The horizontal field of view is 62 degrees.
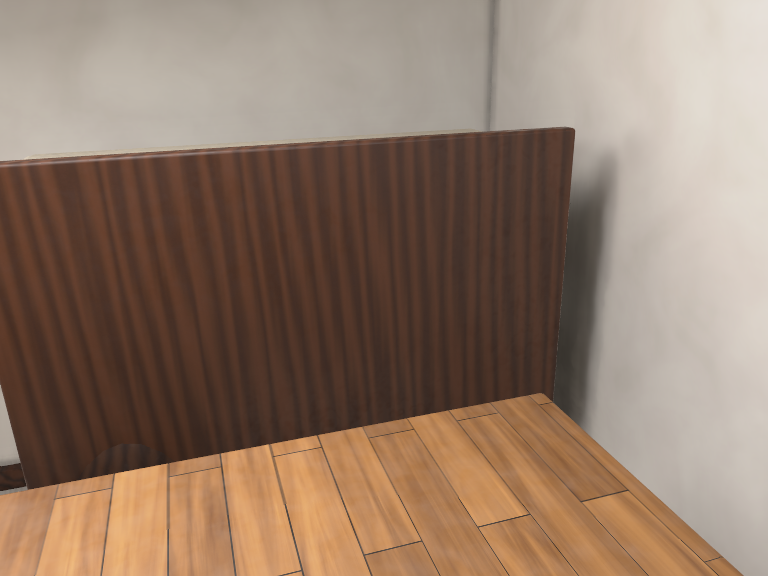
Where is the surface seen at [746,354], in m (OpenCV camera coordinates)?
(0.825, 0.151, 1.461)

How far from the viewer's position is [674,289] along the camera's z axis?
165.6 cm

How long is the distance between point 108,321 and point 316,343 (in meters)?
0.500

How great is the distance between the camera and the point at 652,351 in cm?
176.8

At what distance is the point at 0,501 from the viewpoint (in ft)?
3.462

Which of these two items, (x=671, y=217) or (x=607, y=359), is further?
(x=607, y=359)

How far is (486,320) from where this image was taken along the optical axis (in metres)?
1.800

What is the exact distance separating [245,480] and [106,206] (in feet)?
2.292

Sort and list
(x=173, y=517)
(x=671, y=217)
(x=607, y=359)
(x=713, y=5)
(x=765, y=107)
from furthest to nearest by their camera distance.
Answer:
(x=607, y=359) → (x=671, y=217) → (x=713, y=5) → (x=765, y=107) → (x=173, y=517)

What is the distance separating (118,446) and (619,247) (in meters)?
1.454

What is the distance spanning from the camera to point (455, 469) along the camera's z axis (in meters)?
1.111

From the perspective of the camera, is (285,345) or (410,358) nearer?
(285,345)

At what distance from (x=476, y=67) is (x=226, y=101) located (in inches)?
37.01

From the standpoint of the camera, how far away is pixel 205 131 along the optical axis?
2215 mm

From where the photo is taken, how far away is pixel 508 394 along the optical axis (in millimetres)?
1910

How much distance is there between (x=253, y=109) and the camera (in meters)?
2.239

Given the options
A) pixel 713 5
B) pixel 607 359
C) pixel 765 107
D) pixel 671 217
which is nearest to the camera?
pixel 765 107

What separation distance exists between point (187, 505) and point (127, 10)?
5.423ft

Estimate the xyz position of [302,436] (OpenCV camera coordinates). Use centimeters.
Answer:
(-22.1, 40.3, 174.3)

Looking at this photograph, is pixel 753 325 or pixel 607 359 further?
pixel 607 359

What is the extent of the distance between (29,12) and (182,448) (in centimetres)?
140.3

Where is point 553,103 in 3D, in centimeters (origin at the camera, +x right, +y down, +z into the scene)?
(55.0, -59.8, 208.2)

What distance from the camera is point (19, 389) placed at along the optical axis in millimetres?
1475
